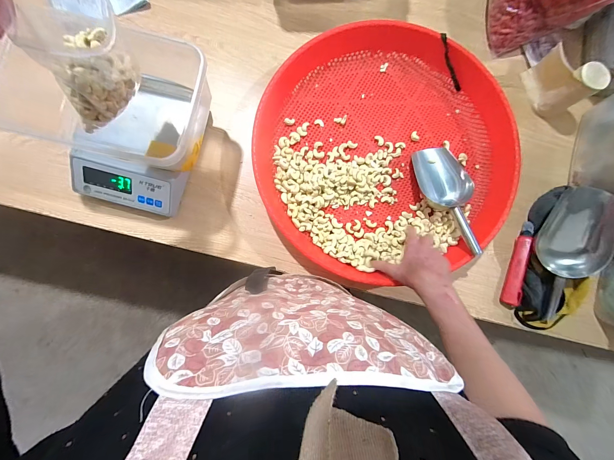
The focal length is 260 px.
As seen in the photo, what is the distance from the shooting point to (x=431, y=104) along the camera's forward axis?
1.866 feet

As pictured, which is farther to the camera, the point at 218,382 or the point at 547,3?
the point at 547,3

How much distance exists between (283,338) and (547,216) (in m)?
0.590

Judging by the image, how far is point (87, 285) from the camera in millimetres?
1267

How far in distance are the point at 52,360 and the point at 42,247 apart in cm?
50.7

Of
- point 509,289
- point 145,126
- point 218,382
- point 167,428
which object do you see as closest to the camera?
point 167,428

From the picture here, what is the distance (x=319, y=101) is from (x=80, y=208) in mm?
522

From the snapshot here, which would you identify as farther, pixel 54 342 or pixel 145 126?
pixel 54 342

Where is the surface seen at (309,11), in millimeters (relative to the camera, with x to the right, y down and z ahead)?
(6, -475, 574)

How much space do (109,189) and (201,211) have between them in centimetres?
16.4

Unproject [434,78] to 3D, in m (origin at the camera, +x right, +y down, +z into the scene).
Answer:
(0.273, -0.324, 0.565)

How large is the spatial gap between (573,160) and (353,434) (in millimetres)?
754

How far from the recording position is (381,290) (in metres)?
0.536

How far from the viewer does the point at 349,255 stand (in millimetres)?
501

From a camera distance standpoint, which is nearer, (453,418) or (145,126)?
(453,418)

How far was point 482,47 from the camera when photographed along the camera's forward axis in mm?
592

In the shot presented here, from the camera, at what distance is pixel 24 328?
1.175m

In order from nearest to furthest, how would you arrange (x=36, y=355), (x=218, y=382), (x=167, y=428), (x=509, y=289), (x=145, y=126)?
(x=167, y=428) → (x=218, y=382) → (x=145, y=126) → (x=509, y=289) → (x=36, y=355)

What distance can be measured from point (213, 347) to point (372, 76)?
0.601 metres

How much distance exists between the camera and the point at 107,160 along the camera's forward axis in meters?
0.469

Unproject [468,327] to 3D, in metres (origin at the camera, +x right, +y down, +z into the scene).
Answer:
(0.216, 0.130, 0.355)

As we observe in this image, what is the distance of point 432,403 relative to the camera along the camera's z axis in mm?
172

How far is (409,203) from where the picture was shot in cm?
55.2
